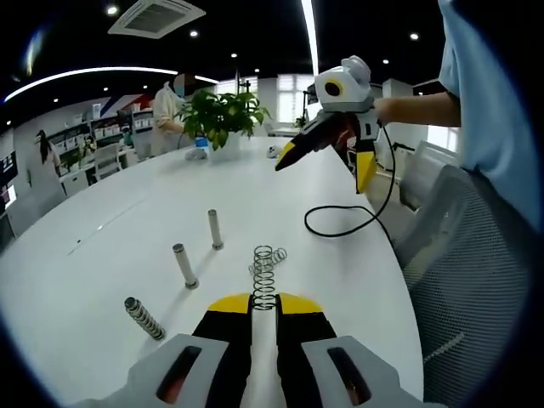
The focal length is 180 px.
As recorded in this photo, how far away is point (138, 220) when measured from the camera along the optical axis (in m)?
0.31

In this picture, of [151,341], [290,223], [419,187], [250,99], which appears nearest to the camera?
[151,341]

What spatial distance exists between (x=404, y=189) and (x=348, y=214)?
39.26 inches

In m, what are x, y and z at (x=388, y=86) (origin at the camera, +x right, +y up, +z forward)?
(2.861, 2.934, 2.699)

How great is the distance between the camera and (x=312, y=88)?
2.26 metres

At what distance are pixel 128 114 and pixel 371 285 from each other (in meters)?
4.77

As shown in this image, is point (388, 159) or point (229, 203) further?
point (388, 159)

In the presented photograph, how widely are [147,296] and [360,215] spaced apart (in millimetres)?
384

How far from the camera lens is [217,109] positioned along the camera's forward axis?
0.60m

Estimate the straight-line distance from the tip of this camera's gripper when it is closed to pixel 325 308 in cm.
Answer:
8.4

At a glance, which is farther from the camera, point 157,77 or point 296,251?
point 157,77

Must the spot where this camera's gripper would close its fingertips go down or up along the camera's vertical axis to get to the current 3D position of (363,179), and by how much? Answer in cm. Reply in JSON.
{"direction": "up", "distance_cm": 9.1}

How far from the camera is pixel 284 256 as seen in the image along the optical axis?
0.747 feet

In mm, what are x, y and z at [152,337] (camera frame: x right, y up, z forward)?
(-113, -125, 116)

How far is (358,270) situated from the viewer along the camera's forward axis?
204mm

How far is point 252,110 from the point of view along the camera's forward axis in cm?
67.9

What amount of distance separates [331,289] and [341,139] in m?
0.25

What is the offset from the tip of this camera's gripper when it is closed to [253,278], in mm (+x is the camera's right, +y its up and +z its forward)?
(-18, -14, 69)

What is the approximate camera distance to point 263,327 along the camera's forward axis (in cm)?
14.4

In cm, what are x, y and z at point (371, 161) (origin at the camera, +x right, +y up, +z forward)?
(11.1, 5.4, 16.4)

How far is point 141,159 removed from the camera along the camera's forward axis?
1925mm

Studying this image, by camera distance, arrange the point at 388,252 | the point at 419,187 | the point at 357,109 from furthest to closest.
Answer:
1. the point at 419,187
2. the point at 388,252
3. the point at 357,109

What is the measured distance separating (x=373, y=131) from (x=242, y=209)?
0.885ft

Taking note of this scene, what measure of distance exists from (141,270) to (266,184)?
0.36 m

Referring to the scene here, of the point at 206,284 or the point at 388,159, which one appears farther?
the point at 388,159

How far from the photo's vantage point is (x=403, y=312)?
0.14 meters

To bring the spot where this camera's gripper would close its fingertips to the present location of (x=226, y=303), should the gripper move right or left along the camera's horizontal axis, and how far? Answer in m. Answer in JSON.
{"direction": "left", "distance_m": 0.026}
